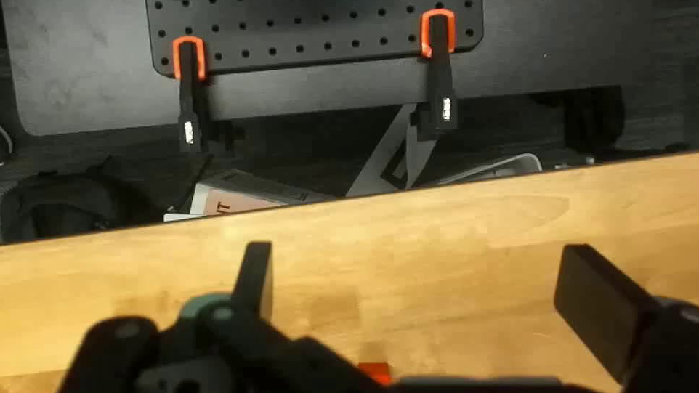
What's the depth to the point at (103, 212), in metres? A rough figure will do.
1.16 m
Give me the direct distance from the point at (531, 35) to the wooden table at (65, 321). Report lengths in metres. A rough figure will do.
0.57 m
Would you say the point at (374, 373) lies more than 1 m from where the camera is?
no
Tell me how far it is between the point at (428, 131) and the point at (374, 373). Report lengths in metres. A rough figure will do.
0.26 m
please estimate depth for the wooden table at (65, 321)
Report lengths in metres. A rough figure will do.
0.57 m
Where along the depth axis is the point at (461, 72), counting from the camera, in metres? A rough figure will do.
0.53 m
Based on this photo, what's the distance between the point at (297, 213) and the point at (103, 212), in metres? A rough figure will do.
0.78 m
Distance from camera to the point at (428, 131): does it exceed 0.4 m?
yes
